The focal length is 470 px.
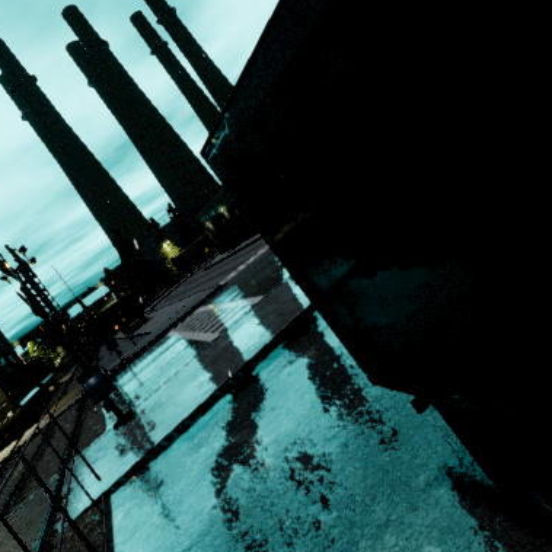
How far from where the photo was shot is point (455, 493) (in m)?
4.74

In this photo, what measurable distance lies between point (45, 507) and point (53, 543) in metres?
3.21

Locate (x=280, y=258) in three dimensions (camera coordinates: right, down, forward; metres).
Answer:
(0.03, -0.18, 4.60)

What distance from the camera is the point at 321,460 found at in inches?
264

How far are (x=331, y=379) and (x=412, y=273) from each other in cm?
603

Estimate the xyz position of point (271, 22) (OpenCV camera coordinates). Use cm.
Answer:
(-3, -138, 238)

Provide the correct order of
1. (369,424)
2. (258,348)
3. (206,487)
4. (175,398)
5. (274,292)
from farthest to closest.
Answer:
(274,292)
(175,398)
(258,348)
(206,487)
(369,424)

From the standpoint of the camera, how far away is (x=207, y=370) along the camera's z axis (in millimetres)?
13286

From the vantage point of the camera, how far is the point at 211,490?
7.58 metres

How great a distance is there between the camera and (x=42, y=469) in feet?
57.5

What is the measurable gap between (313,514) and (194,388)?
7189mm

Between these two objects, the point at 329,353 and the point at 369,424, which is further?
the point at 329,353

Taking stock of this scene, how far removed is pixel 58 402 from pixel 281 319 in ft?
92.0

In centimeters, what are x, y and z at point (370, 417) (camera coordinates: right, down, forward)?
(129, 191, 680)

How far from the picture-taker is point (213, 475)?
7992 mm

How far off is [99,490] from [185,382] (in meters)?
3.88

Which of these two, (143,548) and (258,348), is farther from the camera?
(258,348)

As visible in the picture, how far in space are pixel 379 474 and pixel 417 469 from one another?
515 millimetres

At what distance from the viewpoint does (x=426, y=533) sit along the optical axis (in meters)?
4.58

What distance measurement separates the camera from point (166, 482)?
29.0 feet

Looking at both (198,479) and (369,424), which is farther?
(198,479)

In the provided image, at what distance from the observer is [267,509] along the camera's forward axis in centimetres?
660

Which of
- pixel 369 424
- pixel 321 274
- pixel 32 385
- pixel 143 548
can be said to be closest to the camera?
pixel 321 274
